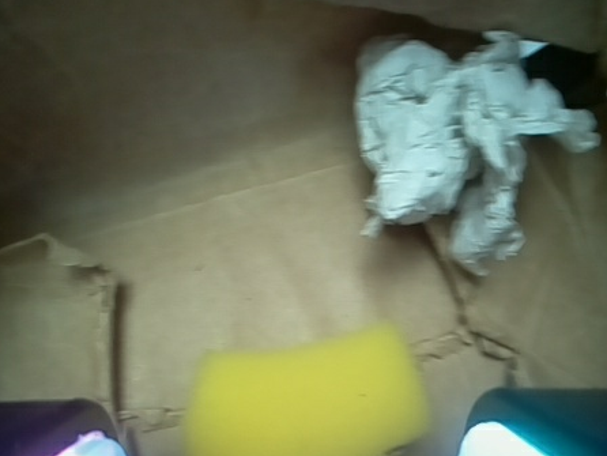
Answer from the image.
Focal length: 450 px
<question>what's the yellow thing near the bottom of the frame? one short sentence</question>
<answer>It looks like a yellow sponge or foam block.</answer>
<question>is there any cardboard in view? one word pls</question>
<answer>Yes</answer>
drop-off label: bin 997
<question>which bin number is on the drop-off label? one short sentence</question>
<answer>The drop-off label says bin 997.</answer>
<question>What depth would a depth sensor at the camera report for pixel (90, 119), in cm?</question>
<answer>12.9</answer>
<question>How far away from the viewer does the spot seen at (453, 144) sit, in cm?</question>
<answer>11.3</answer>
<question>What distance separates pixel (11, 119) from the camera, in cm?</question>
<answer>11.8</answer>
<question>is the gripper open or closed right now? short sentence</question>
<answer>The gripper is open.</answer>
<question>How far would I have to move to get from pixel (309, 215) to the spot seen at (453, 144) in a straight line, in cm?</question>
<answer>4.9</answer>
